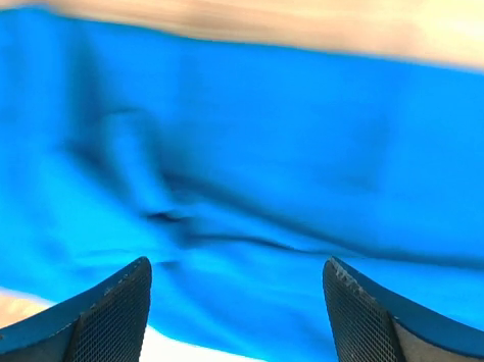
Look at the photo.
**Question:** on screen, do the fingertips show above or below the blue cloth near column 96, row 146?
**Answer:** The fingertips appear below the blue cloth near column 96, row 146 in the photo.

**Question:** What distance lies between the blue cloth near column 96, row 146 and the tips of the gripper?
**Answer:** 14.4 centimeters, roughly.

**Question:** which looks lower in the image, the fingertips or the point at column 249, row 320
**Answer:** In the image, the point at column 249, row 320 appears lower than the fingertips.

